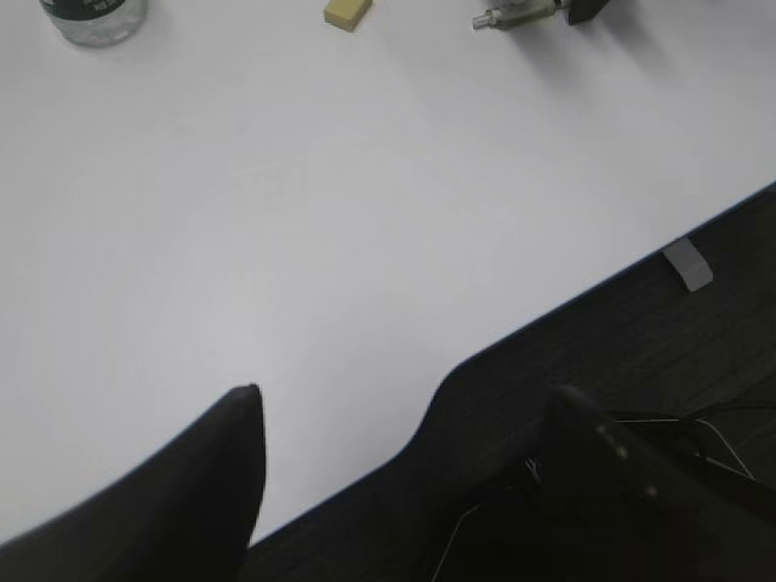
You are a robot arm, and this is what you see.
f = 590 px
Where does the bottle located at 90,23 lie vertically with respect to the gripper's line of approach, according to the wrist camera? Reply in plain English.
0.081m up in the wrist view.
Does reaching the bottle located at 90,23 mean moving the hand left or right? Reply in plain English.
Going by the photo, left.
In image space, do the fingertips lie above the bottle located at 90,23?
No.
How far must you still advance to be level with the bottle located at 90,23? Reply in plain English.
0.305m in the pointing direction.
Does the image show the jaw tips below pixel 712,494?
No.
